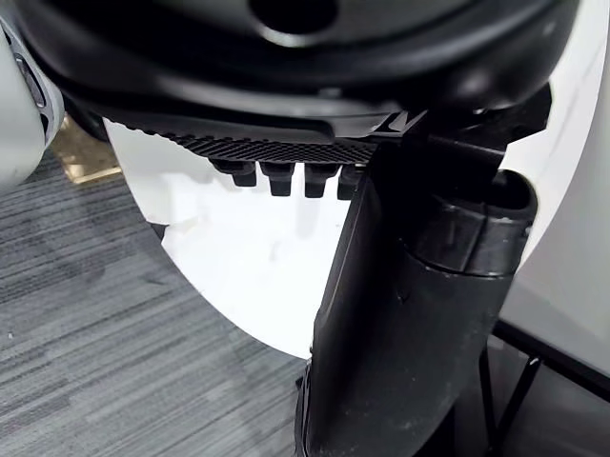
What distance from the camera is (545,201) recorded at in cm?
49.4

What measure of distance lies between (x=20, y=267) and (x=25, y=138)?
52.4 centimetres

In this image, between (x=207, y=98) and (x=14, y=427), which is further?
(x=14, y=427)

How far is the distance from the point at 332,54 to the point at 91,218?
2.334 ft

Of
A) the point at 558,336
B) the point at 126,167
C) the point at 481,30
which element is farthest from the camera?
the point at 558,336

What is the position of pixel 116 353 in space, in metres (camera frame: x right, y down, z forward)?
(-0.454, 0.249, 0.654)

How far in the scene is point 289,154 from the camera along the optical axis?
90 mm

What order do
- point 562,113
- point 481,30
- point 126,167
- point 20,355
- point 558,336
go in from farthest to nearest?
point 558,336 > point 20,355 > point 562,113 > point 126,167 > point 481,30

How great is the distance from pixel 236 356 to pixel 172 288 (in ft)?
0.871

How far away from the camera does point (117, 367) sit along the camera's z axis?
26.07 inches

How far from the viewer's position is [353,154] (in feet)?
0.292

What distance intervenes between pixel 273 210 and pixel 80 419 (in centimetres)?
76.7

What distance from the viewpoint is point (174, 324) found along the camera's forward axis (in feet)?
2.280

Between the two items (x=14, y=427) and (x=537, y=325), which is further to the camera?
(x=537, y=325)

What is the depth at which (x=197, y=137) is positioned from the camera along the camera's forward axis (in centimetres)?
7.1

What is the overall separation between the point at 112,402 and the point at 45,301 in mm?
287

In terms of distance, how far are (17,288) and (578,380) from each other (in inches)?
51.52

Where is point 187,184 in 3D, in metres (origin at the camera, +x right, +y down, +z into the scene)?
(-0.102, -0.048, 0.227)

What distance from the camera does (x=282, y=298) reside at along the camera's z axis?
30.3 cm

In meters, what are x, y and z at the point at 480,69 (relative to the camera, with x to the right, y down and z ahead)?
(0.022, -0.024, 0.039)

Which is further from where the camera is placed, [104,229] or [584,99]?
[104,229]

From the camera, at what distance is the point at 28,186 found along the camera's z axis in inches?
20.82

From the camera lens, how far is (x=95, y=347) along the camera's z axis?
0.631 metres
